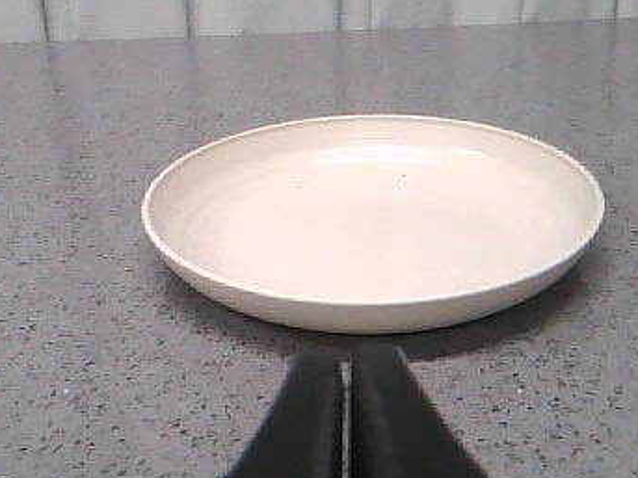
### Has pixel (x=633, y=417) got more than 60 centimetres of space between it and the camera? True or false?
false

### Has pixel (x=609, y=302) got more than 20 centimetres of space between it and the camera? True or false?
true

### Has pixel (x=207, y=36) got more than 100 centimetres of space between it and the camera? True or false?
false

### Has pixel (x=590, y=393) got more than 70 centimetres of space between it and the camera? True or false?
false

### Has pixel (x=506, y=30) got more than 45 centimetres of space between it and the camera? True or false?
true

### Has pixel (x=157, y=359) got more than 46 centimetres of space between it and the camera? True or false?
false

